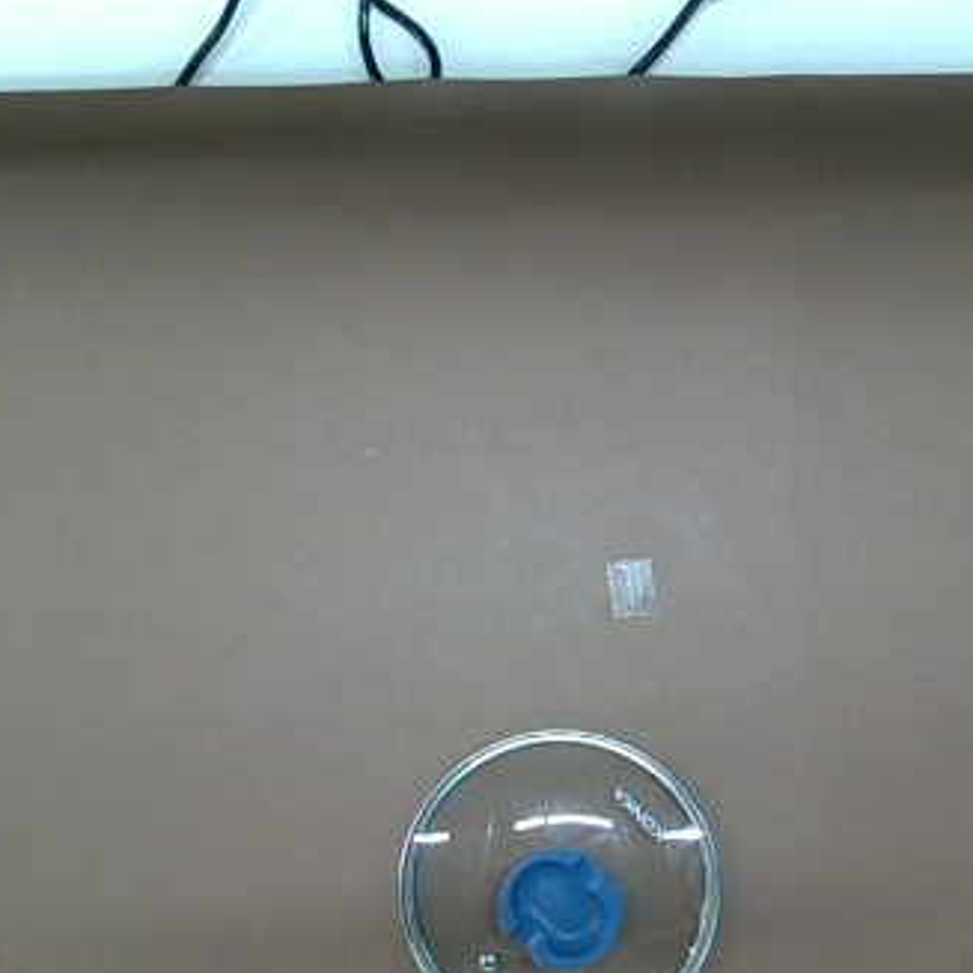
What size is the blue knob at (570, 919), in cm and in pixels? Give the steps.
True size ~ 6.3 cm
Opposite edges: (516, 866), (605, 954)
Size in the image = sqrt((605 - 516)**2 + (954 - 866)**2) = 125 px
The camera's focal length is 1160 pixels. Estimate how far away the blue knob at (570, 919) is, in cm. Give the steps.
Depth = focal length * true size / size in the image = 1160 * 6.3 / 125 = 58.5 cm
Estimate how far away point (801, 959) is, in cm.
62.6
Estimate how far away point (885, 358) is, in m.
0.634
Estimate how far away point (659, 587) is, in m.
0.632
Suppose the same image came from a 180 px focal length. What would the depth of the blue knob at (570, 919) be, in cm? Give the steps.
Depth = focal length * true size / size in the image = 180 * 6.3 / 125 = 9.1 cm
